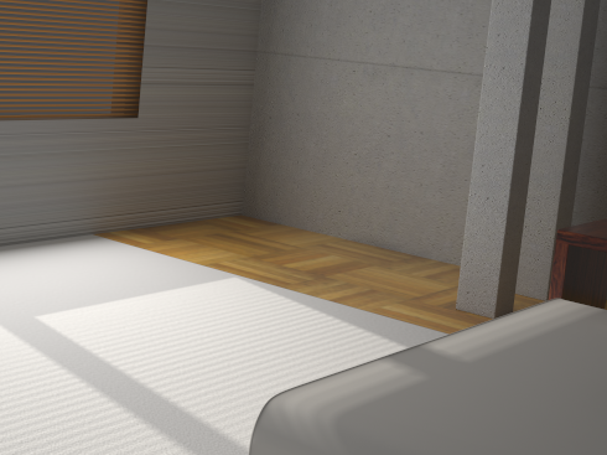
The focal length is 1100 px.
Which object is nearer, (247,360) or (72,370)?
(72,370)

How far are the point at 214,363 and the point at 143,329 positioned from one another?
1.54 ft

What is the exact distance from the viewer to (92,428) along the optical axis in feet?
11.0

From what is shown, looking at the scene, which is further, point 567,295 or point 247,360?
point 247,360

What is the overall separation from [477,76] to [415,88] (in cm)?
39

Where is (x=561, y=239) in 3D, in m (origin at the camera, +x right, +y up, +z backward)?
(0.80, -0.03, -3.54)

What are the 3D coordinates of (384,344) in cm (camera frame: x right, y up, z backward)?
(33, -48, -467)

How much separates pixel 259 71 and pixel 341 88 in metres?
0.64

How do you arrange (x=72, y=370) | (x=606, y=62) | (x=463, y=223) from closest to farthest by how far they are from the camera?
(x=72, y=370)
(x=606, y=62)
(x=463, y=223)

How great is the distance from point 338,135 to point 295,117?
0.34 m

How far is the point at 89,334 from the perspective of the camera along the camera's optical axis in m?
4.31

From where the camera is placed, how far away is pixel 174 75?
648 cm

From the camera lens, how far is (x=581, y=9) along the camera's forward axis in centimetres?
552

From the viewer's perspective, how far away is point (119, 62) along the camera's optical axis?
252 inches

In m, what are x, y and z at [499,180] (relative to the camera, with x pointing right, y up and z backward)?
(0.90, 0.22, -5.20)

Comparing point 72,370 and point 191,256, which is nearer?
point 72,370

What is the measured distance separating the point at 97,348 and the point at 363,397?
2.00 m

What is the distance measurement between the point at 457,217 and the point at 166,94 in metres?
1.84

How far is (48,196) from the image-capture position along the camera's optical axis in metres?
5.84

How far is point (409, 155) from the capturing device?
6547mm

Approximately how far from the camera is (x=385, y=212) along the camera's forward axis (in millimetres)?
6673

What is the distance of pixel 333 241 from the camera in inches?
266

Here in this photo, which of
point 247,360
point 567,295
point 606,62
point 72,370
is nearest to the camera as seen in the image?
point 567,295
